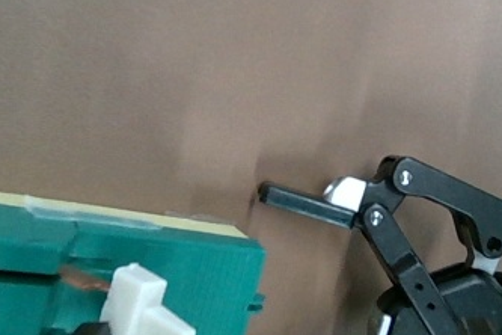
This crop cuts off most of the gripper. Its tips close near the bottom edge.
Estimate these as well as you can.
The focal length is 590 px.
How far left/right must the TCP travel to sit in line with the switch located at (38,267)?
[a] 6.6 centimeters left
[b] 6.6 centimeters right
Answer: a
